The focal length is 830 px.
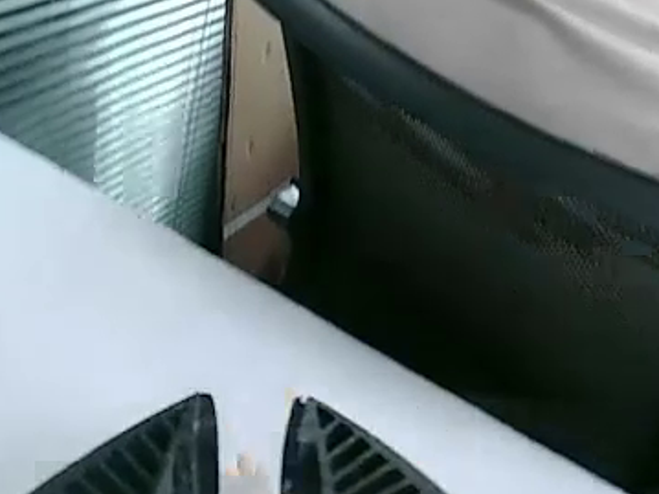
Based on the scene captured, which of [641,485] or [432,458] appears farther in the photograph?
[641,485]

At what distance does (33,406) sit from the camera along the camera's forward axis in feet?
1.430

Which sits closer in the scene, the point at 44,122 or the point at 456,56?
the point at 456,56

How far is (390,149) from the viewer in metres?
0.588

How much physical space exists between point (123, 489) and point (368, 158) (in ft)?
1.690

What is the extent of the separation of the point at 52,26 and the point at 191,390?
2.239 ft

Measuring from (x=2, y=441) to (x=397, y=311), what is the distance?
35.6 centimetres

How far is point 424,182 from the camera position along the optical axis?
22.91 inches

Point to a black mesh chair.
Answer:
(516, 247)

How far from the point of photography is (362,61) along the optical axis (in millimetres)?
524

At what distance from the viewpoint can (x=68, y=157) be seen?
111.9cm

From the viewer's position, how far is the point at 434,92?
505 millimetres

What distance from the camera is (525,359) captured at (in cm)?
62.0

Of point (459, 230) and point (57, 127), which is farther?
point (57, 127)

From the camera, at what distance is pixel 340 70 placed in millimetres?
536

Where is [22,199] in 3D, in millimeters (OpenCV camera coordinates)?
(-215, -34, 567)

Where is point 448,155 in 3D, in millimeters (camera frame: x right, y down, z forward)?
(77, -59, 548)

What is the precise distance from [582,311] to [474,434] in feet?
0.400
